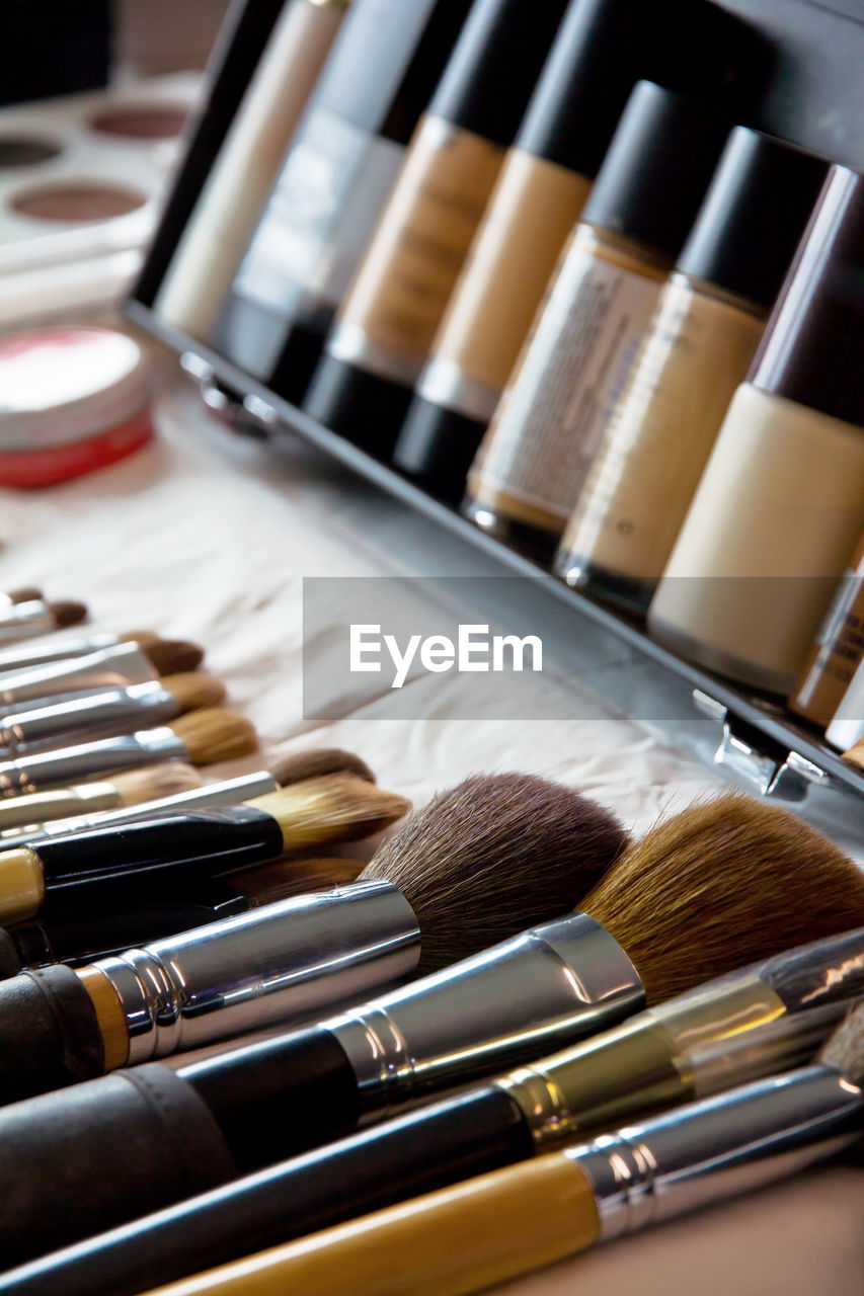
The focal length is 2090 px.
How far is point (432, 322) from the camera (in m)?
0.50
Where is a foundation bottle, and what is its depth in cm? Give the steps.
Position in the image: (688, 367)
Edge pixels: (595, 592), (781, 142)
Apparent size = √((781 - 595)² + (592 - 142)²) = 487 px
Physical size ≈ 10.1 cm
Distance from the camera = focal length · physical size / apparent size = 2090 · 10.1 / 487 = 43.3 cm
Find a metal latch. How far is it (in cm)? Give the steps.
Position in the image: (761, 755)
Edge pixels: (693, 702), (807, 792)
Apparent size = √((807 - 693)² + (792 - 702)²) = 145 px
Physical size ≈ 3.0 cm
Distance from the camera = focal length · physical size / apparent size = 2090 · 3.0 / 145 = 43.2 cm
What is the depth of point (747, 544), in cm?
41.8
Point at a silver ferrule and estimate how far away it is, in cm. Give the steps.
Position in the image: (262, 967)
Edge pixels: (125, 1008), (415, 920)
Apparent size = √((415 - 125)² + (1008 - 920)²) = 303 px
Physical size ≈ 5.2 cm
Distance from the camera = focal length · physical size / apparent size = 2090 · 5.2 / 303 = 35.9 cm
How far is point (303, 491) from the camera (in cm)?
54.9
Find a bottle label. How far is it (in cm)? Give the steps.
Position in the image: (567, 383)
Edge pixels: (521, 499), (622, 258)
Apparent size = √((622 - 521)² + (499 - 258)²) = 261 px
Physical size ≈ 5.7 cm
Distance from the camera = focal length · physical size / apparent size = 2090 · 5.7 / 261 = 45.6 cm
